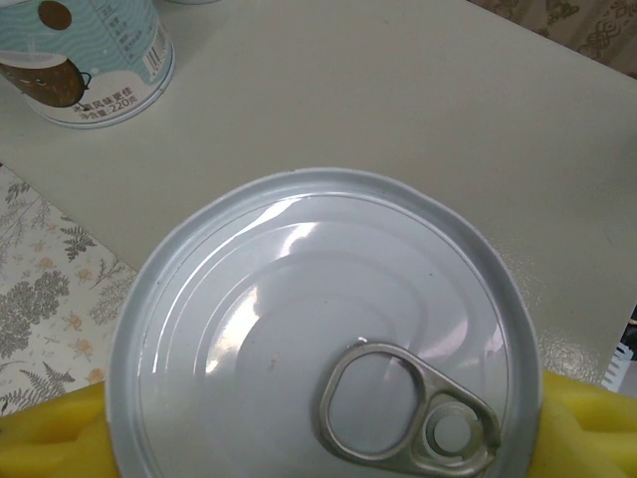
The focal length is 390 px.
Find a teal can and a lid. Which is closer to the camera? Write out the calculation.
Teal can: pixel (90, 64), depth ≈ 15.3 cm
Lid: pixel (325, 326), depth ≈ 6.9 cm
Comparison: 6.9 < 15.3
Closer to the camera: lid
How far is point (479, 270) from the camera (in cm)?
7.1
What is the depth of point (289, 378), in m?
0.068
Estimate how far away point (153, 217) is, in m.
0.163
